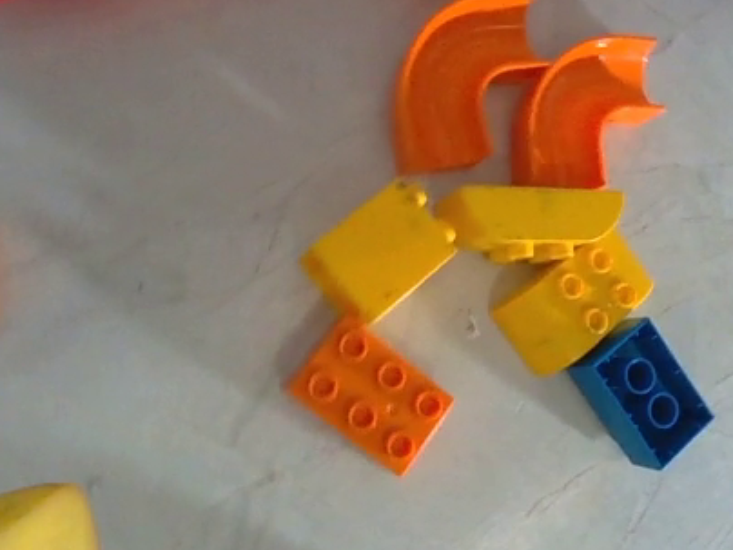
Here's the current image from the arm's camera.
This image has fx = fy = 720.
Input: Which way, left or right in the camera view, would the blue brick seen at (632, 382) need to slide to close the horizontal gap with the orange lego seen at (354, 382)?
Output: left
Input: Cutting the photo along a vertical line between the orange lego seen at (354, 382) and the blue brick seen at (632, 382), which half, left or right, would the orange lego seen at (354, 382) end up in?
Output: left
